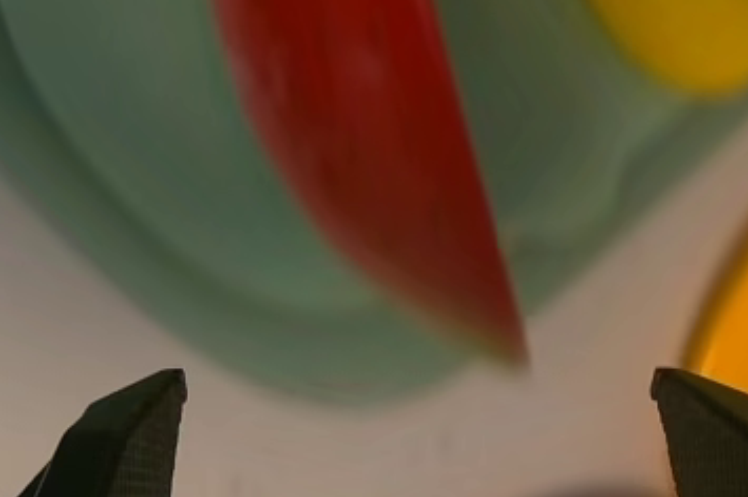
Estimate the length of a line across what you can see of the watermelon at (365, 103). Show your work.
Actual span ≈ 5.5 cm
Edges: (257, 133), (454, 79)
Span in the image = √((454 - 257)² + (133 - 79)²) = 204 px
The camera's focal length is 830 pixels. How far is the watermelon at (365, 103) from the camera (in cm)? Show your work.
Distance from the camera = focal length · actual span / span in the image = 830 · 5.5 / 204 = 22.4 cm
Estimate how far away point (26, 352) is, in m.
0.209
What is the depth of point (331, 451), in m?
0.256
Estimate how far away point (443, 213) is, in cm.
23.7
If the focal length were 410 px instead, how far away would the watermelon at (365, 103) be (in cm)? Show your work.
Distance from the camera = focal length · actual span / span in the image = 410 · 5.5 / 204 = 11.1 cm
